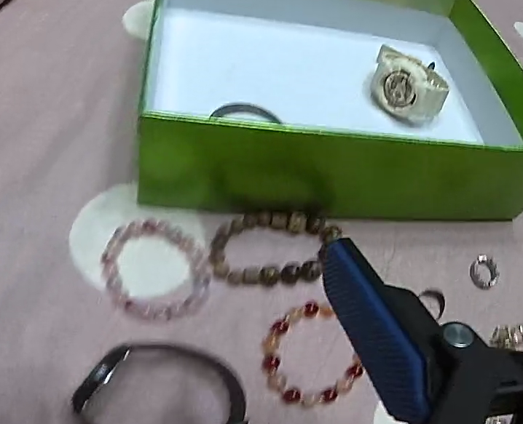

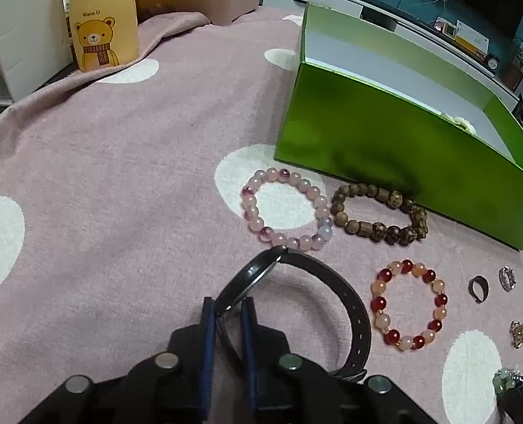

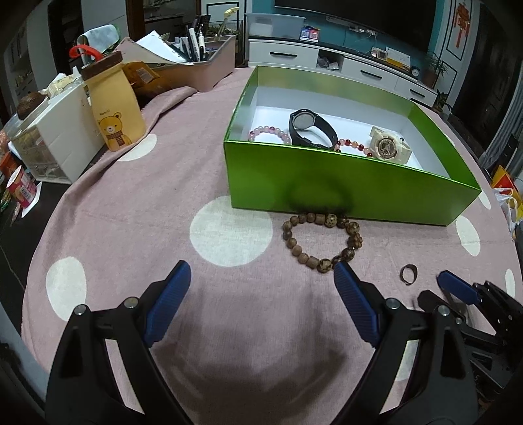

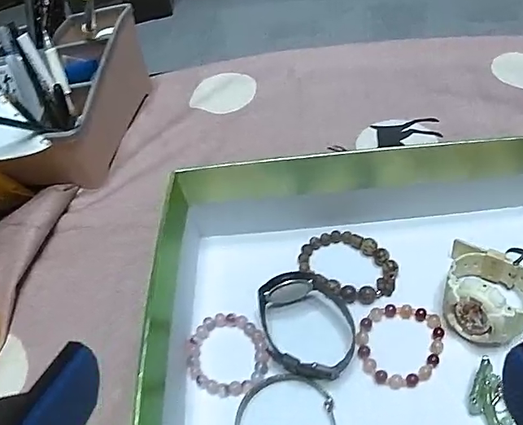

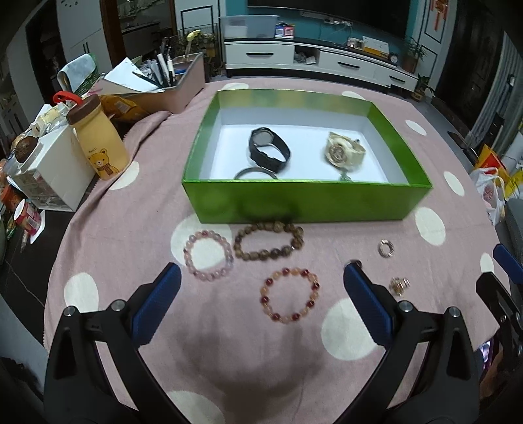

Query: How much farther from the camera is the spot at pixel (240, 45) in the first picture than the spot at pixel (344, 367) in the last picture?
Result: 206 millimetres.
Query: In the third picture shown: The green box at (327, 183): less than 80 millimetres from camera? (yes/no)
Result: No.
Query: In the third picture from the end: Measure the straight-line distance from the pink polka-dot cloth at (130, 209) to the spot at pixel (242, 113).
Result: 148 millimetres.
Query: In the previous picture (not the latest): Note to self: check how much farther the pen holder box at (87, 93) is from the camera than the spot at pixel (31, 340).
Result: 89 millimetres.
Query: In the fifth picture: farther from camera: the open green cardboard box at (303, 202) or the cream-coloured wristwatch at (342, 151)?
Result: The cream-coloured wristwatch.
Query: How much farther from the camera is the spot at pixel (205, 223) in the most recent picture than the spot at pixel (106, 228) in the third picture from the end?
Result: 69 millimetres.
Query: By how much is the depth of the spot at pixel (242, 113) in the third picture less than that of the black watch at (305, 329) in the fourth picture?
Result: 143 millimetres.
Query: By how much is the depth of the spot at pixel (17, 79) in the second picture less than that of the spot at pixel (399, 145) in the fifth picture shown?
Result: 54 millimetres.
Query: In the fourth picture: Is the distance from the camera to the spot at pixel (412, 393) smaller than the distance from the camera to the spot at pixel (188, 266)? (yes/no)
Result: Yes.
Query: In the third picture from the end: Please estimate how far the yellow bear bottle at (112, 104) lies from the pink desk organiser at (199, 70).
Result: 190 millimetres.
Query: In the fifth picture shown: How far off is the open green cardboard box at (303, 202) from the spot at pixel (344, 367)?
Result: 177 millimetres.
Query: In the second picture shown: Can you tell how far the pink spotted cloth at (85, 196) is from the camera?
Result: 149 millimetres.
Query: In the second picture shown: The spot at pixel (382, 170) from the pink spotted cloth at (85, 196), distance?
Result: 189 millimetres.
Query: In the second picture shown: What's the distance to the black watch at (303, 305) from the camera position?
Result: 138 millimetres.
